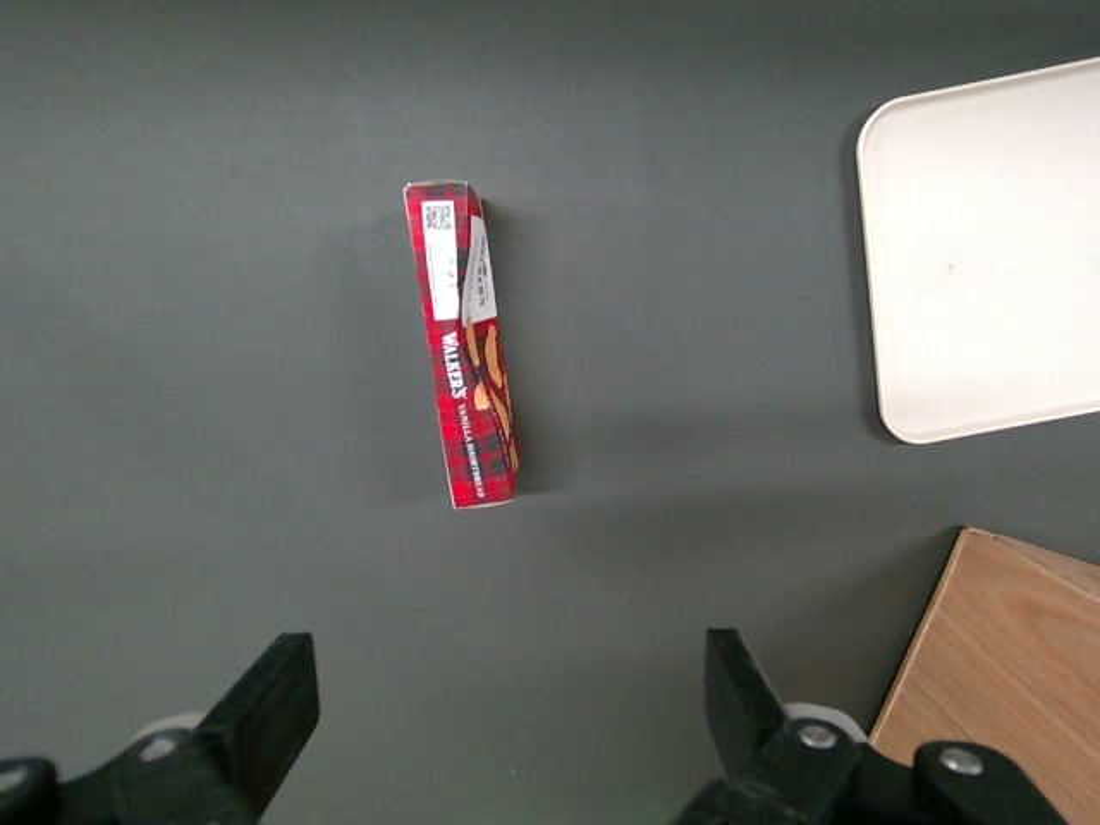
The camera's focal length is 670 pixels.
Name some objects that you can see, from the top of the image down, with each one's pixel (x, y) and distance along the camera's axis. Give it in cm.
white tray: [982, 200]; 50.7 cm
red plaid cookie box: [449, 241]; 41.5 cm
brown wooden block: [1004, 655]; 48.5 cm

